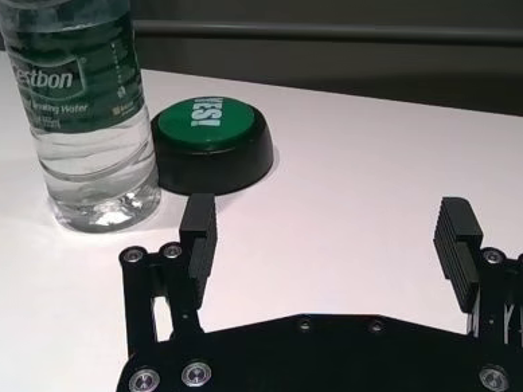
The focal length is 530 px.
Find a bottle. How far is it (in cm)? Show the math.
Location: (67, 46)
Endpoints: (0, 32), (130, 11)
Size in pixels = √((130 − 0)² + (32 − 11)²) = 132 px
True size ≈ 6.1 cm
Distance from the camera = focal length × true size ÷ size in pixels = 530 × 6.1 ÷ 132 = 24.5 cm
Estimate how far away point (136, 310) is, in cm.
12.5
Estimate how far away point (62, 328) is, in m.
0.251
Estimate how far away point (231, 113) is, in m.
0.363
